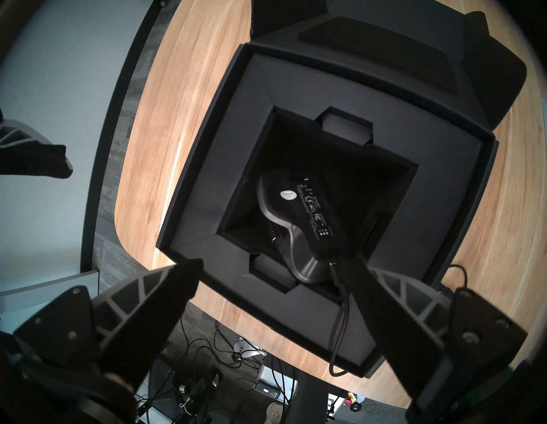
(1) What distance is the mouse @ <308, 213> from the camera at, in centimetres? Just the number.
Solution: 18.1
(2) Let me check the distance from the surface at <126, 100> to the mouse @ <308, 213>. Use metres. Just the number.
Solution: 1.869
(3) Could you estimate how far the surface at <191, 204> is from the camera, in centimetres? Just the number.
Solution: 19.4
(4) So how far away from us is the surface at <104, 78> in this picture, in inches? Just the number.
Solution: 48.0
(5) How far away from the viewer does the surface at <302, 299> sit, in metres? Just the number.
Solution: 0.165
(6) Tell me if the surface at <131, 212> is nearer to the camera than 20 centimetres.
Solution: no
